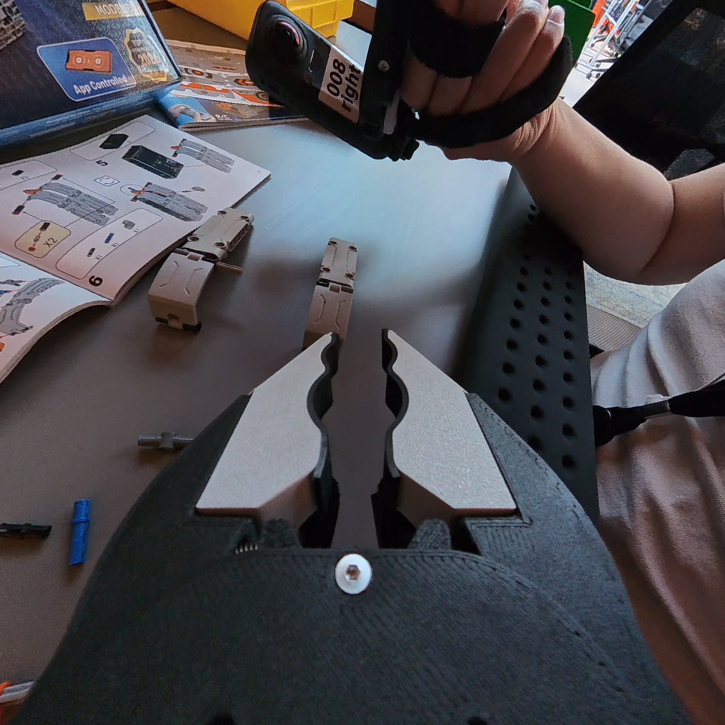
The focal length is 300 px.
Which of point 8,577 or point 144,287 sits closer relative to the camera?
point 8,577

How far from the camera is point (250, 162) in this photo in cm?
28.3

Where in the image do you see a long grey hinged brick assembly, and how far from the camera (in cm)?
[333,289], 19.2 cm

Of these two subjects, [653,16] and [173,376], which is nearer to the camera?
[173,376]

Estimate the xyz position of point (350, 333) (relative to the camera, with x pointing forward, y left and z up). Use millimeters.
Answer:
(213, 9, 21)

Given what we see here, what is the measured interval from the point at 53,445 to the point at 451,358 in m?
0.23

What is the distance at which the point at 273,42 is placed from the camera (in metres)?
0.19

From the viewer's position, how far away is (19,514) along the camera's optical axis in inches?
4.96

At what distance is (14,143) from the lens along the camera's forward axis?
0.21 m

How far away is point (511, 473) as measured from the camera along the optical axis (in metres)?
0.07

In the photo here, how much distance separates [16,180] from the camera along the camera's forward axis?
19.8cm

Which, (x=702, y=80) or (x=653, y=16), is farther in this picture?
(x=653, y=16)

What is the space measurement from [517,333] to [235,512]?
22.0 cm

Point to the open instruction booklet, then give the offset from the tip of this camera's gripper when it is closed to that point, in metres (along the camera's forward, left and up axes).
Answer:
[99,204], offset (0.053, 0.177, 0.093)

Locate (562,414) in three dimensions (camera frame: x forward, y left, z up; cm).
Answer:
(19.6, -12.9, -3.3)

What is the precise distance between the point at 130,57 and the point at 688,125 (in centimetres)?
112.0

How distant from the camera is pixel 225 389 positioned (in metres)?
0.17

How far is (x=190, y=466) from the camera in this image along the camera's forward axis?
73 mm

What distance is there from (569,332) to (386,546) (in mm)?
210
